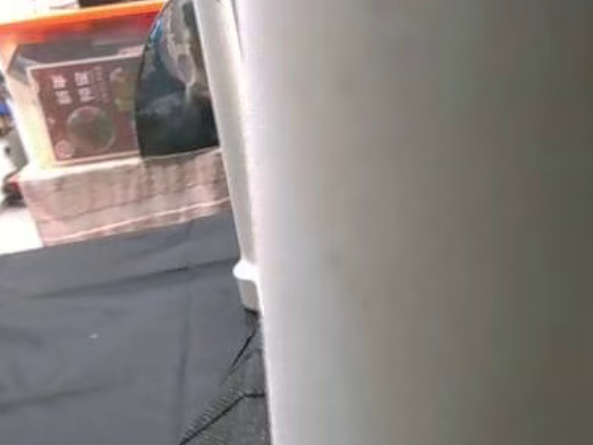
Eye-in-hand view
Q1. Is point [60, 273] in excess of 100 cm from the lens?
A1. no

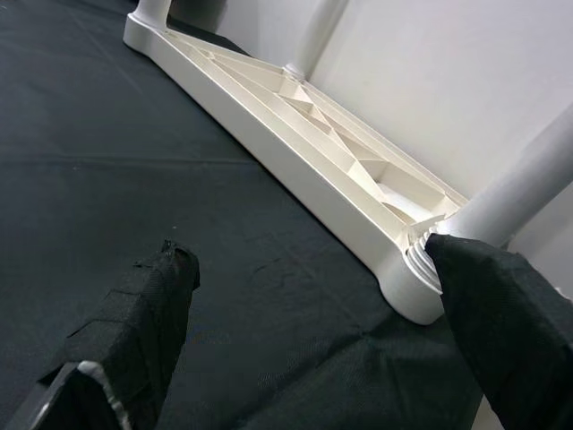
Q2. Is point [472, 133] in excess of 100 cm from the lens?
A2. no

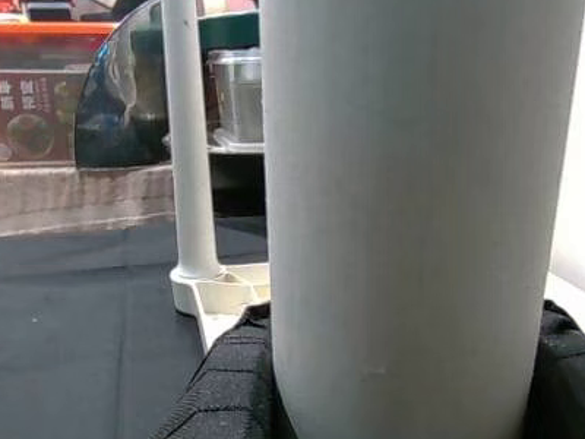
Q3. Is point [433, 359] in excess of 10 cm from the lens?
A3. no

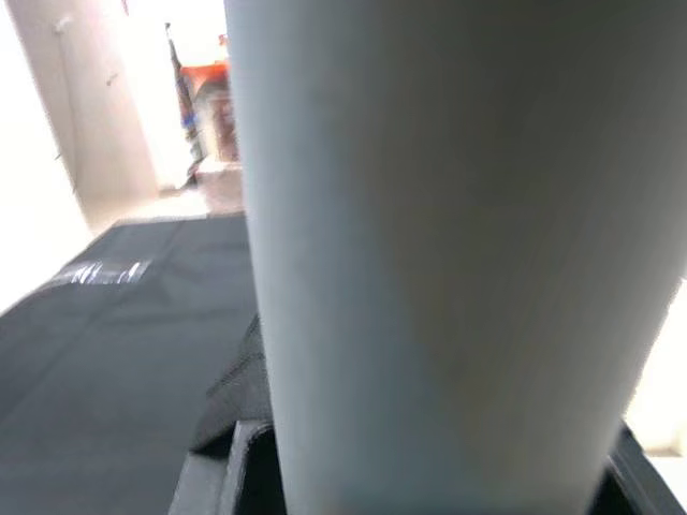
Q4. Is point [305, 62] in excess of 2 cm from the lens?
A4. yes

